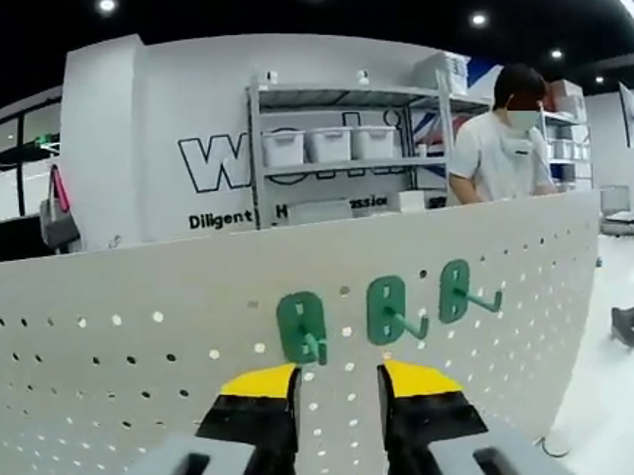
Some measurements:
Who's farther from the camera here, point (478,399) or point (566,89)? -> Point (566,89).
What's the length of the vector from point (319,38) to point (98,159)? -> About 221 centimetres.
Depth estimate for point (550,142), please. -> About 278 centimetres.
Guess how far point (165,83) is from the lens. -> About 217 centimetres.
From where the camera is, is point (319,38) the more distant one compared to point (98,159)? (Y/N) -> Y.
How far is point (201,121) from me, looking through this camera? -> About 231 centimetres.
What's the spatial distance between point (478,399) and point (165,83)? -> About 282 centimetres.
